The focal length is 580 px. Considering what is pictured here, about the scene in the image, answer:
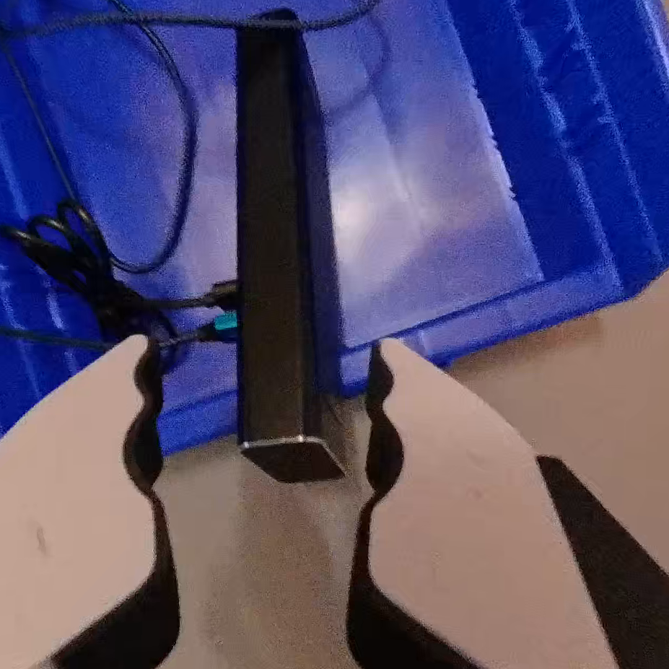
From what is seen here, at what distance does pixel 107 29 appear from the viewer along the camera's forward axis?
276mm

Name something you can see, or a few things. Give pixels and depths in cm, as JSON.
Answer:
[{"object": "single blue bin", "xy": [551, 14], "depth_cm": 20.2}]

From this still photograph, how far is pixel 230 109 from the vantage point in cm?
27.2

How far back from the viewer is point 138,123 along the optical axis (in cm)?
27.2

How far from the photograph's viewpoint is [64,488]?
0.078 m

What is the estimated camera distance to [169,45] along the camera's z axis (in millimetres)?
274

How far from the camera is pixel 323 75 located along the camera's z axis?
27.0 centimetres
